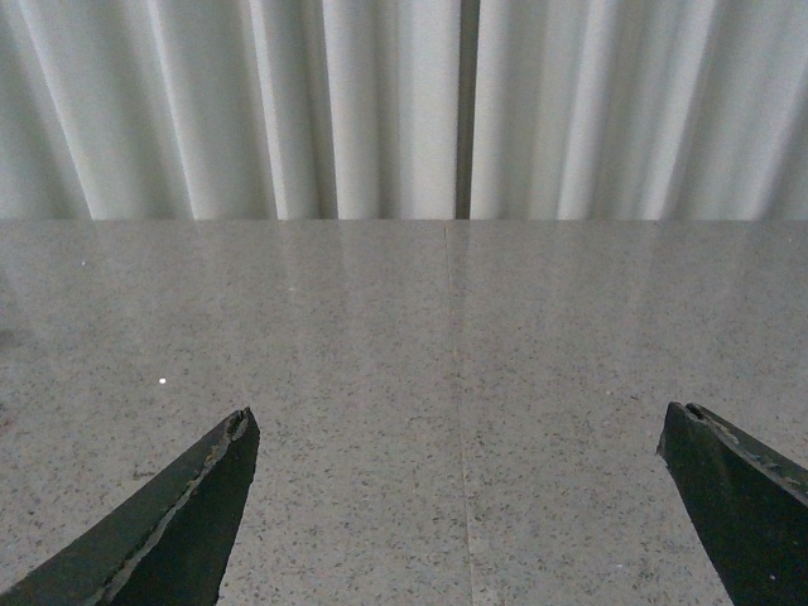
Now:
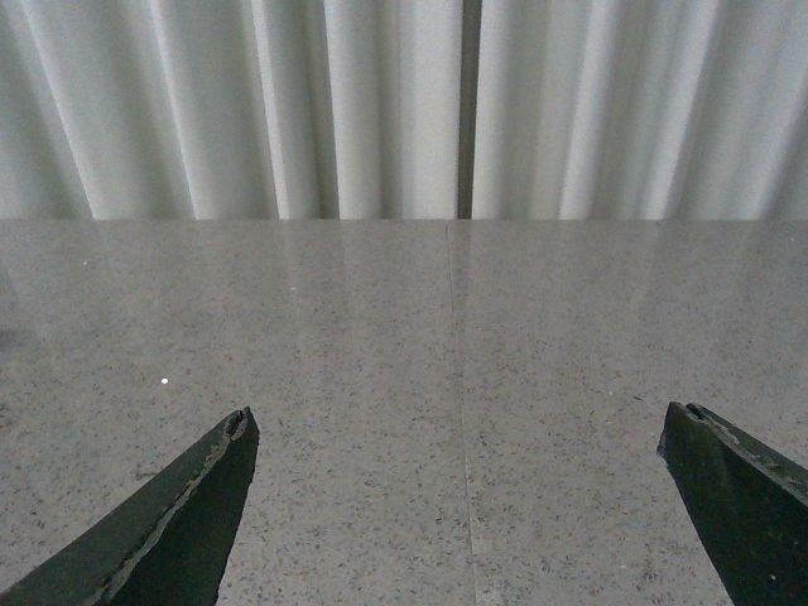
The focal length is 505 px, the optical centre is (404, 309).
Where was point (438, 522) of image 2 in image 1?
[435, 521]
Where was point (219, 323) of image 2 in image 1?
[217, 323]
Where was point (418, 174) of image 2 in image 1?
[416, 175]
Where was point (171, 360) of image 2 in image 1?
[169, 360]
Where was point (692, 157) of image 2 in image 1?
[690, 157]
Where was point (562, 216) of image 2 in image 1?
[560, 216]
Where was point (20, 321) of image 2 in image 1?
[18, 321]
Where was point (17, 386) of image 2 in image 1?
[14, 387]
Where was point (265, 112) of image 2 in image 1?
[264, 113]
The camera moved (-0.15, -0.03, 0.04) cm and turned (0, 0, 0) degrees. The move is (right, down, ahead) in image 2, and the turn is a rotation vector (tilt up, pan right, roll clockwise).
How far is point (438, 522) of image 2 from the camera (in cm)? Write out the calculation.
Same point in image 1: (435, 521)
Lens distortion: small
Corrected for the turn = (435, 521) rotated by (0, 0, 0) degrees = (435, 521)
Disparity in x = 435 - 438 = -3 px, too small to triangulate
Estimated depth ≈ 26.8 cm
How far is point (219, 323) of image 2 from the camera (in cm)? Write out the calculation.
Same point in image 1: (217, 323)
Lens distortion: small
Corrected for the turn = (217, 323) rotated by (0, 0, 0) degrees = (217, 323)
Disparity in x = 217 - 219 = -2 px, too small to triangulate
Estimated depth ≈ 44.1 cm
